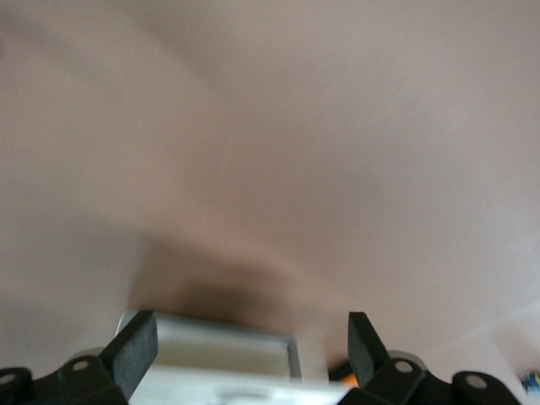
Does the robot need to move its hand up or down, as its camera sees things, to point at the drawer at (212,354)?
Down.
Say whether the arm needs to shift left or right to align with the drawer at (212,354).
Left.
